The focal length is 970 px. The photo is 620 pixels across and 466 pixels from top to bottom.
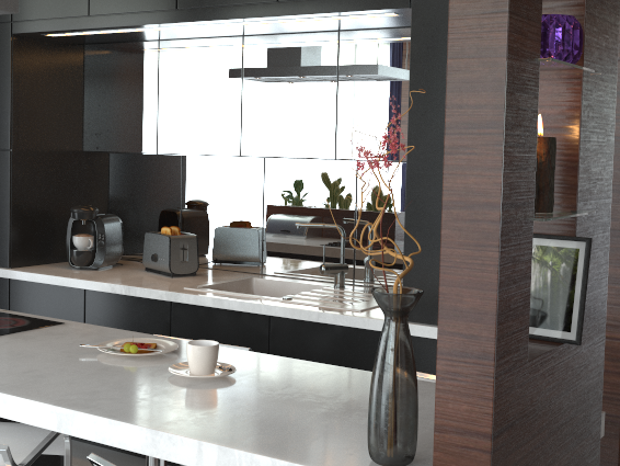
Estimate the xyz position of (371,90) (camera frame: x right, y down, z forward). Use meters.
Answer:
(0.26, -0.59, 4.02)

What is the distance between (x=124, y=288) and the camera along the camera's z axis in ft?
13.6

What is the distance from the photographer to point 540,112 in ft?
6.43

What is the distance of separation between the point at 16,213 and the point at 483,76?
335 centimetres

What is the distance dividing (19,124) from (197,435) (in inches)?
114

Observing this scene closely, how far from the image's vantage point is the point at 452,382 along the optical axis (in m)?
1.74

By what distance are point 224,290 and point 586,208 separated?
93.9 inches

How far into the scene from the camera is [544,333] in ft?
6.80

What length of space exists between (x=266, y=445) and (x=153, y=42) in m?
3.02

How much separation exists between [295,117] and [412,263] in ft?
7.67

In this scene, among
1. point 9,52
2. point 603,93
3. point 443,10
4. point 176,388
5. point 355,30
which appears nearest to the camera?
point 603,93

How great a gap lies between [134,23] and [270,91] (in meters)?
0.67

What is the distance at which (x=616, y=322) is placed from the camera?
2.96 metres

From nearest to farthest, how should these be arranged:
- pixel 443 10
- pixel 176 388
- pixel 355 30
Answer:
1. pixel 176 388
2. pixel 443 10
3. pixel 355 30

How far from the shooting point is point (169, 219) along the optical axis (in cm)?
489

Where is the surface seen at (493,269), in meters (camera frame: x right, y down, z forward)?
(0.32, 0.06, 1.69)

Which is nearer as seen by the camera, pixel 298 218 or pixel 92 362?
pixel 92 362

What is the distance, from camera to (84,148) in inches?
193

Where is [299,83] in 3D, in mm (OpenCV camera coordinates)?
(-46, -651, 4204)

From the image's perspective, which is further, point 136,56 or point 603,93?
point 136,56

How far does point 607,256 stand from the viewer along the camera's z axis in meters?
2.29

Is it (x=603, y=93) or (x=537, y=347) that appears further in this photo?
(x=603, y=93)

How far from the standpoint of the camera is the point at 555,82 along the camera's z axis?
6.78 feet
